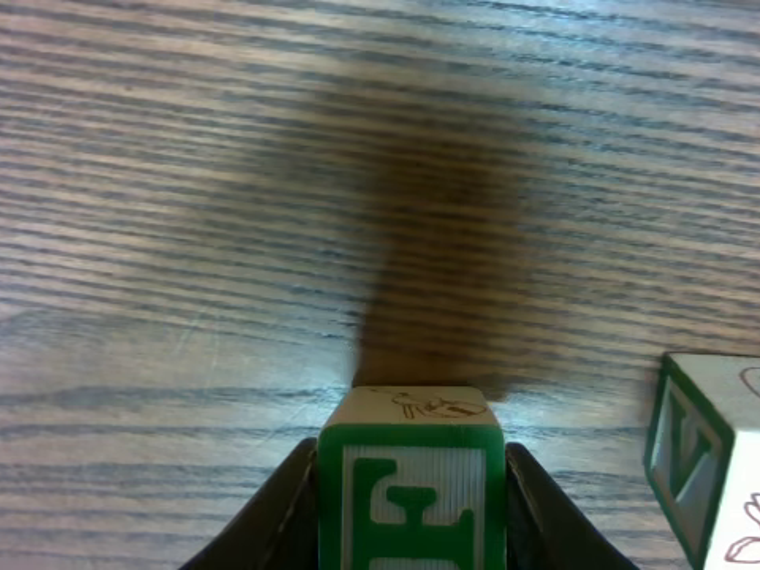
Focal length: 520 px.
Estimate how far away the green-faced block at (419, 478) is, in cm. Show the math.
Physical size ≈ 2.9 cm
Edges: (319, 478), (504, 478)
Size in pixels = 504 - 319 = 185 px
Distance = focal length · physical size / size in pixels = 520 · 2.9 / 185 = 8.2 cm
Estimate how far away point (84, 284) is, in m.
0.113
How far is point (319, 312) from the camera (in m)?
0.110
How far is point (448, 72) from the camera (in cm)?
9.3
